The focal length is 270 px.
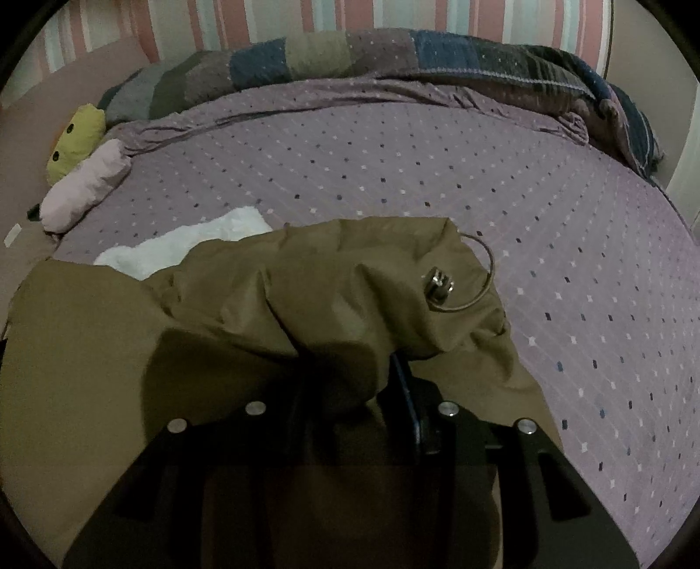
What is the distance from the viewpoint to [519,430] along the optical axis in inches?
2.27

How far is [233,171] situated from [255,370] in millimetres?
381

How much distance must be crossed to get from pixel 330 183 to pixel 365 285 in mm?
267

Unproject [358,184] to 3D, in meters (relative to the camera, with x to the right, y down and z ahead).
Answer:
(0.012, -0.134, 0.326)

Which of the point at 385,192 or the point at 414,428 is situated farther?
the point at 385,192

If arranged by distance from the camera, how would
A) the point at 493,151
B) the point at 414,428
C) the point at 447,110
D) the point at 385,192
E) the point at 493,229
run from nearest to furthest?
the point at 414,428
the point at 493,229
the point at 385,192
the point at 493,151
the point at 447,110

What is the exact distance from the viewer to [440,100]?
49.9 centimetres

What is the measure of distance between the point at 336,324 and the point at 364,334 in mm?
11

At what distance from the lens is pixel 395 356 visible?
10.1cm

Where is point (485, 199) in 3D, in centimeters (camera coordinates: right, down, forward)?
(17.6, -11.6, 30.1)

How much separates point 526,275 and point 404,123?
38.1cm

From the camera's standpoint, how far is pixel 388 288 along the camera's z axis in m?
0.100

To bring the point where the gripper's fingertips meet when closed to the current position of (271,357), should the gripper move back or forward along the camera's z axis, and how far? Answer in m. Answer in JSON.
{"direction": "back", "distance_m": 0.023}

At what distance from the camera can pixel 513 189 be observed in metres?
0.315

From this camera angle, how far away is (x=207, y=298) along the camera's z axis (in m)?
0.119

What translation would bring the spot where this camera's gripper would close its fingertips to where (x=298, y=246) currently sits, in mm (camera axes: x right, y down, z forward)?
(-29, -59, 13)

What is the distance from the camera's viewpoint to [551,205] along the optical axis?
294 millimetres

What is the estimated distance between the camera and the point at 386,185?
1.060ft

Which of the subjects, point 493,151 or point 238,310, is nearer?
point 238,310

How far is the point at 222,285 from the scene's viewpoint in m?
0.121

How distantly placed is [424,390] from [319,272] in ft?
0.195

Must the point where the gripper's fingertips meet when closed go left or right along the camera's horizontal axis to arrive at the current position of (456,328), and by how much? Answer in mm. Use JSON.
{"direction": "right", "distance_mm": 48}

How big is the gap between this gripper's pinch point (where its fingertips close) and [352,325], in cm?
4.1

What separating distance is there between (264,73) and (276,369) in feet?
2.405

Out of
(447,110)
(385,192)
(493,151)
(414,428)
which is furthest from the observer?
(447,110)

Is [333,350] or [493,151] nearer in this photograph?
[333,350]

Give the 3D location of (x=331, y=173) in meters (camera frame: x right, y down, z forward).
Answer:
(-0.024, -0.159, 0.345)
